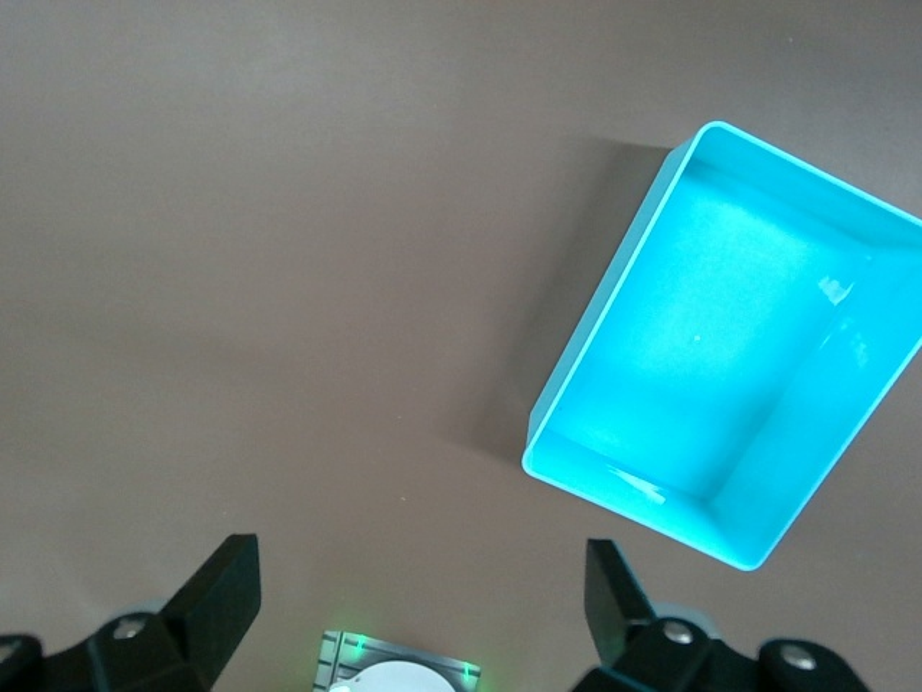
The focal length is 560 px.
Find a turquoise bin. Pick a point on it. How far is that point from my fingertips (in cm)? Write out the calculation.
Where the fingertips would meet: at (427, 551), depth ≈ 16.4 cm
Turquoise bin: at (751, 323), depth ≈ 54.6 cm
Forward = object depth - fingertip depth = 54.6 - 16.4 = 38.2 cm
Right of the fingertips ≈ 29.3 cm
Down from the fingertips ≈ -8.4 cm
Straight-line distance = √(forward² + right² + down²) = √(38.2² + 29.3² + (-8.4)²) = 48.9 cm
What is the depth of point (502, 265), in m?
0.546
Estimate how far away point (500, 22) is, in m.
0.492
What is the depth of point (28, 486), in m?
0.643
